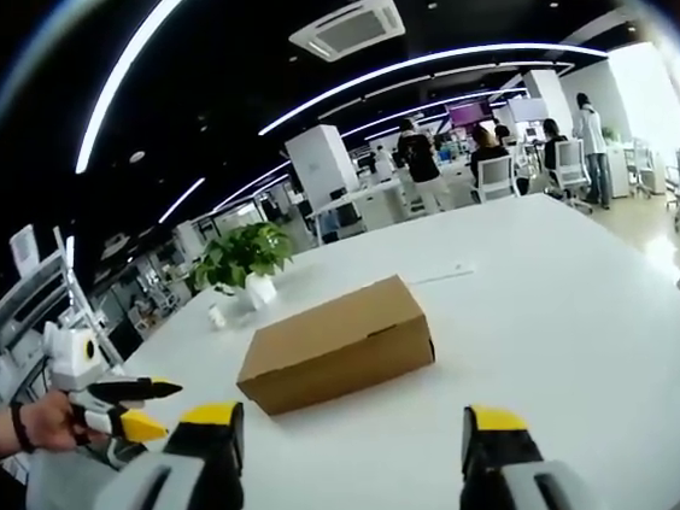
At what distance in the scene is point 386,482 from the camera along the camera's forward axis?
0.602 feet

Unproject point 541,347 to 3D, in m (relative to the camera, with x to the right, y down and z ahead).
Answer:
(0.272, 0.116, 0.244)

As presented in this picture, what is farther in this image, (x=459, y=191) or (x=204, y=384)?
(x=459, y=191)

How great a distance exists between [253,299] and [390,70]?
4.446m

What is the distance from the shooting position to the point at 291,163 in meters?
5.802

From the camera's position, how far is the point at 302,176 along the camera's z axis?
5.538 meters

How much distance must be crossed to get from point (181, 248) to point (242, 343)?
616.8 centimetres

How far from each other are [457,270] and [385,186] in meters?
2.961

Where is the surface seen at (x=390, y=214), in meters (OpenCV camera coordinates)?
(0.649, -0.545, 3.259)

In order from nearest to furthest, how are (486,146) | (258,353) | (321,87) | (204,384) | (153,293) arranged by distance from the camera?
(258,353) < (204,384) < (486,146) < (321,87) < (153,293)

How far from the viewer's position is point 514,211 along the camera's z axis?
0.698m

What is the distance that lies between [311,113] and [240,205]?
2.771 m

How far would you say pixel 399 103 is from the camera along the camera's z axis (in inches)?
203.41

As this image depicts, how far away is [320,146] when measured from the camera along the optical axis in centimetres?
517.4

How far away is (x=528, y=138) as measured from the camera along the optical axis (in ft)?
8.566

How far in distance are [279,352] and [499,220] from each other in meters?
0.730

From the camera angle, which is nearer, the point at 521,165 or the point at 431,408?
the point at 431,408

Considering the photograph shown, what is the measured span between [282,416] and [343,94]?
522.8 centimetres

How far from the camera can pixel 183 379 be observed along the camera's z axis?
58.9 centimetres

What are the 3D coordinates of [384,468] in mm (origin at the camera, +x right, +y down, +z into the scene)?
(47, 232, 203)

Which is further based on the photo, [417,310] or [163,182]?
[163,182]

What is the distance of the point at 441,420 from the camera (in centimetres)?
23.2

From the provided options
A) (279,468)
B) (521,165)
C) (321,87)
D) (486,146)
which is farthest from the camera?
(321,87)
